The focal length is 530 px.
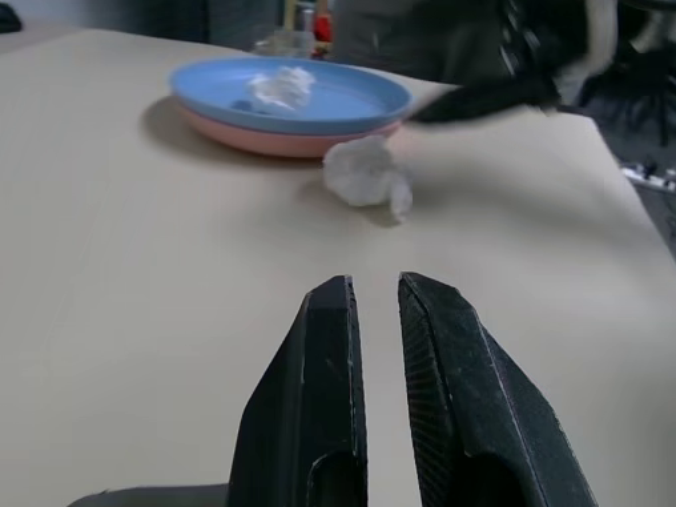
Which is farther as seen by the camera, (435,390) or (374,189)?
(374,189)

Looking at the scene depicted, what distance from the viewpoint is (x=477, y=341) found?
73 millimetres

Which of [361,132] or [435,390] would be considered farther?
[361,132]

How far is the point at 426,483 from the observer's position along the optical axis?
0.230 feet

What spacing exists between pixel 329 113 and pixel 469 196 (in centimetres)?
15.7

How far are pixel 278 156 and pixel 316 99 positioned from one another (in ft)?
0.39

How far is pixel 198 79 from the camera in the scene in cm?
45.7

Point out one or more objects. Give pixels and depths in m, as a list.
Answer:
- salmon pink plate [281,140]: 0.364 m

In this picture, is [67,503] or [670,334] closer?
[67,503]

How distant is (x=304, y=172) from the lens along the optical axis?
1.166ft

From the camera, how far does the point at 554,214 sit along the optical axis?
338 mm

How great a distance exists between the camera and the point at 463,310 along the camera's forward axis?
80 mm

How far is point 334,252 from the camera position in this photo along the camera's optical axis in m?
0.28

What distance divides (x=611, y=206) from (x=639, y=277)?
0.275 feet

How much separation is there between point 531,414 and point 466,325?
16 millimetres

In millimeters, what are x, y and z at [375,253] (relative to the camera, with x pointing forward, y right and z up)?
(283, 21, 0)

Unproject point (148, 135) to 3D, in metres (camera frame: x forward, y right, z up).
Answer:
(0.386, -0.141, 0.089)

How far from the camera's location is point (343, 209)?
319mm
